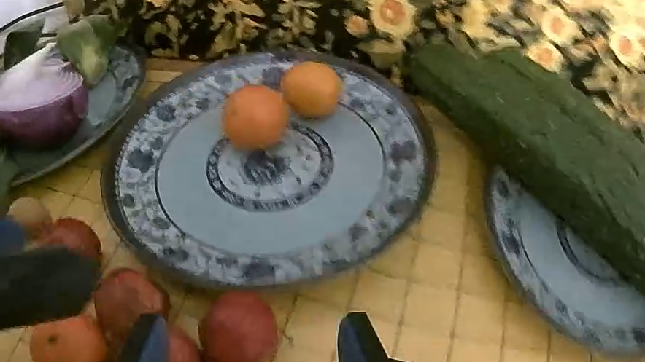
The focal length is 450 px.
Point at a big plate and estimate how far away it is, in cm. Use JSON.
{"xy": [309, 207], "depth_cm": 22.0}
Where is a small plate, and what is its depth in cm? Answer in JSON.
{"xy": [552, 266], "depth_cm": 18.1}
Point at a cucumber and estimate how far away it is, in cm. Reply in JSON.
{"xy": [589, 171], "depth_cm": 15.9}
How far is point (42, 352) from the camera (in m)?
0.161
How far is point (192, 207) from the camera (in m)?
0.229
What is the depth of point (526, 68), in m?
0.204
